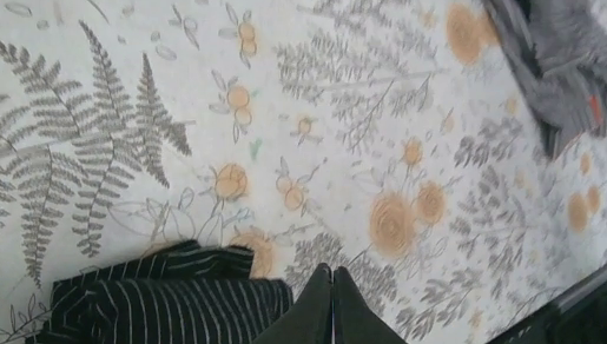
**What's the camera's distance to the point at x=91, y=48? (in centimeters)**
It's roughly 22.8 cm from the lens.

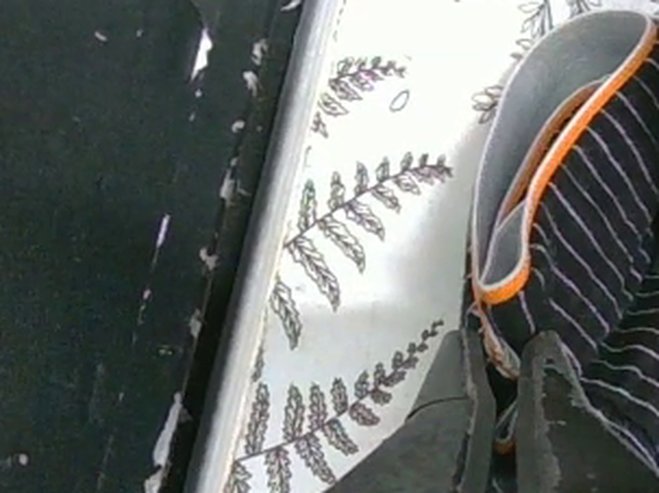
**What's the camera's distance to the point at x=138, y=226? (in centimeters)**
It's roughly 14.9 cm from the lens.

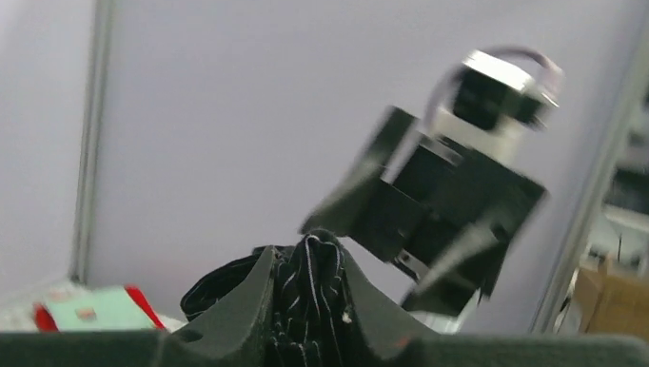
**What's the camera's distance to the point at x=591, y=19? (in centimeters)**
It's roughly 71.3 cm from the lens.

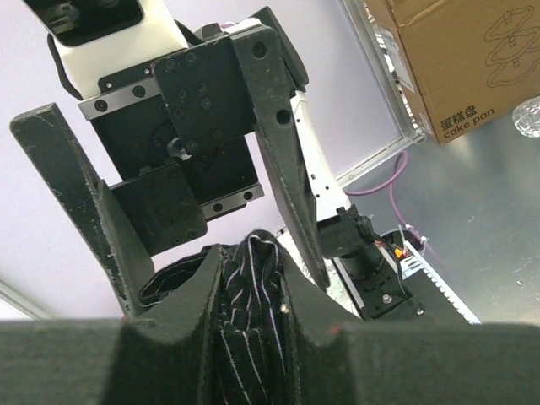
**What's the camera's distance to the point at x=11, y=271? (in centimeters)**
It's roughly 86.4 cm from the lens.

